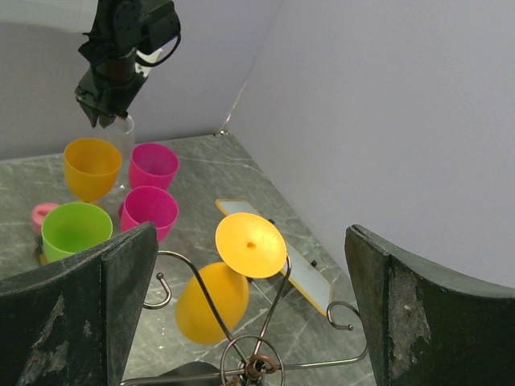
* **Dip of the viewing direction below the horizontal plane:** 40 deg
